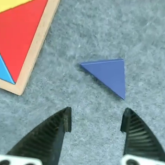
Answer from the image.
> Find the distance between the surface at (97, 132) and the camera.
Approximately 0.195 m
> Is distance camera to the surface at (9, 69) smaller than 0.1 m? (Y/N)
N
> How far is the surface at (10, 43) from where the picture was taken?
Approximately 0.156 m
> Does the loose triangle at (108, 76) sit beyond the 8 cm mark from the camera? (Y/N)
Y
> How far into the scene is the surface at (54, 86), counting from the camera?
Approximately 0.178 m
